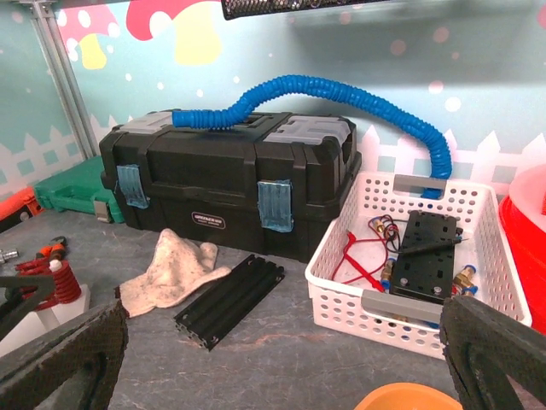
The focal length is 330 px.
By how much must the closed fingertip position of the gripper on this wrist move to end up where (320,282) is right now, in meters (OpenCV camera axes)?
(0.051, 0.049, 0.249)

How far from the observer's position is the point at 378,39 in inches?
19.56

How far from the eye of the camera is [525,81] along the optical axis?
0.454m

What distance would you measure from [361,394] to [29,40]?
0.860 metres

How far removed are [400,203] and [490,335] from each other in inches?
20.32

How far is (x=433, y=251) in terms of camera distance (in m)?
0.450

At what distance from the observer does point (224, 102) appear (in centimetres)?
64.2

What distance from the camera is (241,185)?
456 mm

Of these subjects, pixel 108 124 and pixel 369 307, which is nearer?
pixel 369 307

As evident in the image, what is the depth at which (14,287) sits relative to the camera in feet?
0.990

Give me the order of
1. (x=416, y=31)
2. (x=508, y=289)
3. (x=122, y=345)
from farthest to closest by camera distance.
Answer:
1. (x=416, y=31)
2. (x=508, y=289)
3. (x=122, y=345)

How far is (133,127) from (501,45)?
557 millimetres

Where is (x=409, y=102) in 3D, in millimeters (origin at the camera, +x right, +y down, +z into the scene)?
(219, -159, 520)

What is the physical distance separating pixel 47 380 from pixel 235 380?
31.0 centimetres

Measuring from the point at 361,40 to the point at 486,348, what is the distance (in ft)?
1.716

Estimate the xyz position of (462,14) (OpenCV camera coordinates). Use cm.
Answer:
(26.2, -25.7, 44.6)

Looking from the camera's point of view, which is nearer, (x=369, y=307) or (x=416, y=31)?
(x=369, y=307)

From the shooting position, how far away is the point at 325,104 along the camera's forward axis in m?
0.569

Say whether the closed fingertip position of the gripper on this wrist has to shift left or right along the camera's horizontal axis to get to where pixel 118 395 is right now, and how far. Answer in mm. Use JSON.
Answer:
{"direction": "left", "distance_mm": 156}

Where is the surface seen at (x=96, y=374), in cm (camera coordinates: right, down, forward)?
(-4.5, 4.4, 8.5)

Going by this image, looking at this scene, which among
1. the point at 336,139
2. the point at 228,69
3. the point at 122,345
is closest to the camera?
the point at 122,345

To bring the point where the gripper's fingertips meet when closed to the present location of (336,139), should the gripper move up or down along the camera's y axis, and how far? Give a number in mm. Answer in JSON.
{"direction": "up", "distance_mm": 118}

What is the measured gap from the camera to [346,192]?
46.9 centimetres

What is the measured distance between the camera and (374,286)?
0.433 m

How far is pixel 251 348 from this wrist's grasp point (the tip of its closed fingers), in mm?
307

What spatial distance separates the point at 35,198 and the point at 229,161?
1.659 feet

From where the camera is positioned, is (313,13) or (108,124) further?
(108,124)
